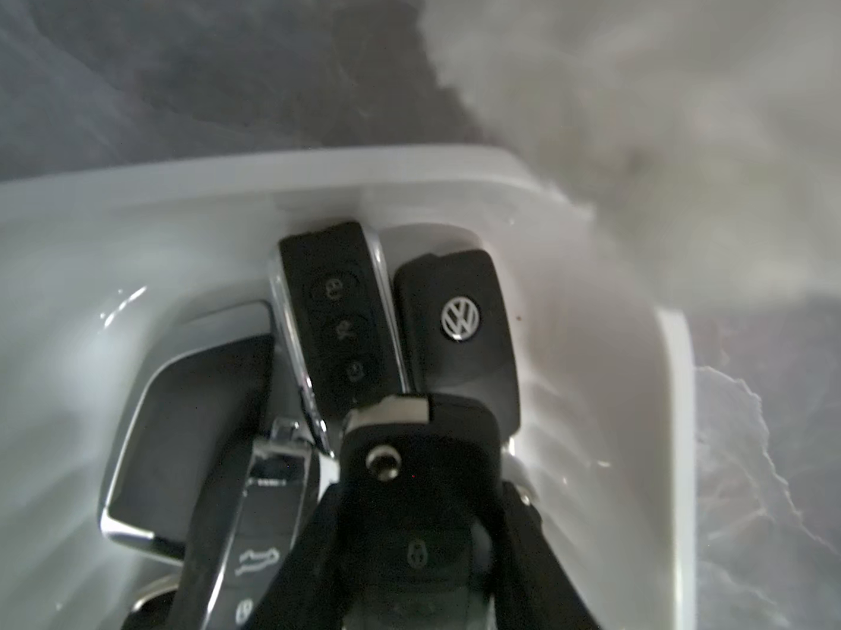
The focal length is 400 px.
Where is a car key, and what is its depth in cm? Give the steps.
Pixel: (327, 267)
Edges: (289, 351), (394, 324)
Size in pixels = √((394 − 289)² + (351 − 324)²) = 108 px
Physical size ≈ 3.1 cm
Depth = focal length × physical size ÷ size in pixels = 400 × 3.1 ÷ 108 = 11.5 cm
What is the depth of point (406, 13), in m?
0.131
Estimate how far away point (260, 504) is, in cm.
10.9
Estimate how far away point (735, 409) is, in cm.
17.4
